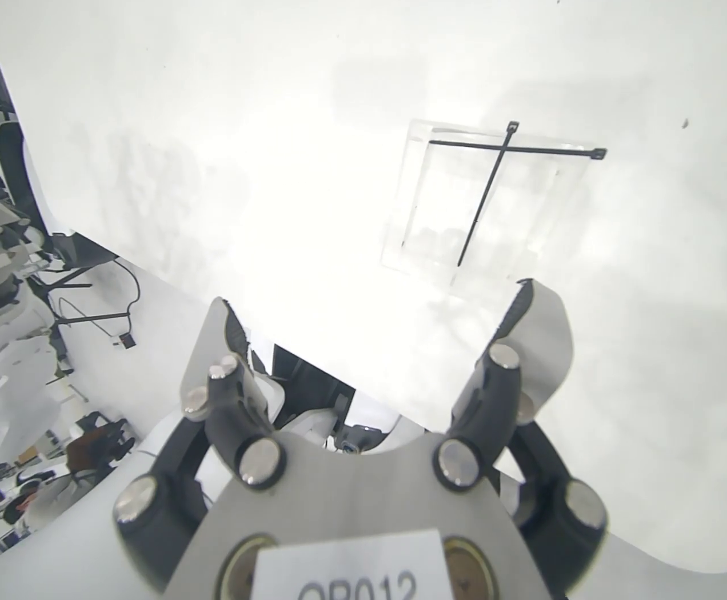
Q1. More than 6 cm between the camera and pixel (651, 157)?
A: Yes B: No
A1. A

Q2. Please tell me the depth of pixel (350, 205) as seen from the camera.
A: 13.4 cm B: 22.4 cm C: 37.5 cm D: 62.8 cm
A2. B

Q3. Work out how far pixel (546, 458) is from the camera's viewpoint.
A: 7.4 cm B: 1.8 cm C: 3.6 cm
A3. A

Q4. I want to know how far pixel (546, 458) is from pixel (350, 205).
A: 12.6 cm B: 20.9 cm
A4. B

